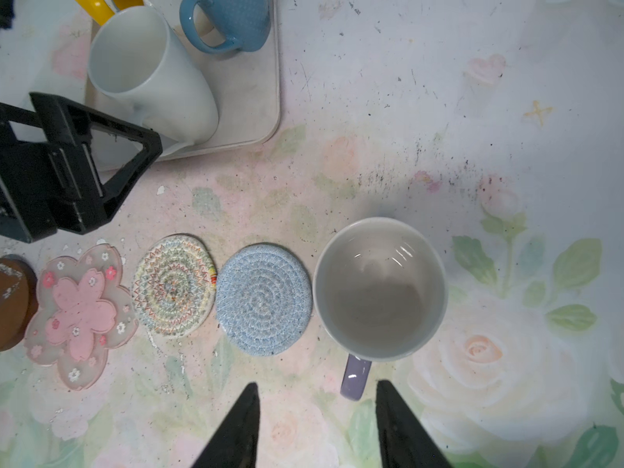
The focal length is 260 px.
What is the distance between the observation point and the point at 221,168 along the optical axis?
12.57 inches

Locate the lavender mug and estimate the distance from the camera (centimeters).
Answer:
[380, 288], 26.0 centimeters

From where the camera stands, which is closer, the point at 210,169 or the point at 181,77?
the point at 181,77

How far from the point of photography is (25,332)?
1.065 feet

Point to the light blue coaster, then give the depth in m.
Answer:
(263,298), 0.274 m

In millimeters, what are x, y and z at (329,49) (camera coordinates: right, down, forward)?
(22, -205, 322)

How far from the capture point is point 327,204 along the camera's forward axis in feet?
0.941

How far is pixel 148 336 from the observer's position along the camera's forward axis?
29.8 cm

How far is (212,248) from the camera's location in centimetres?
30.2

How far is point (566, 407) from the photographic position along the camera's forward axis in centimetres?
21.4

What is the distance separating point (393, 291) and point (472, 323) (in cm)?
7.5

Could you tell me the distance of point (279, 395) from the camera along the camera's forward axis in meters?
0.259

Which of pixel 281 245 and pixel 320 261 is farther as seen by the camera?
pixel 281 245

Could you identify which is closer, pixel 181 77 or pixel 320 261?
pixel 320 261

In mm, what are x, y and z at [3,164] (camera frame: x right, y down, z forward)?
(-166, -35, 146)

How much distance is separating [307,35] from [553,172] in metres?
0.302

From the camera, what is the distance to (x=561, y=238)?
9.42 inches

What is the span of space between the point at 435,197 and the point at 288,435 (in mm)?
264

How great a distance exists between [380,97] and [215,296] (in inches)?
10.86
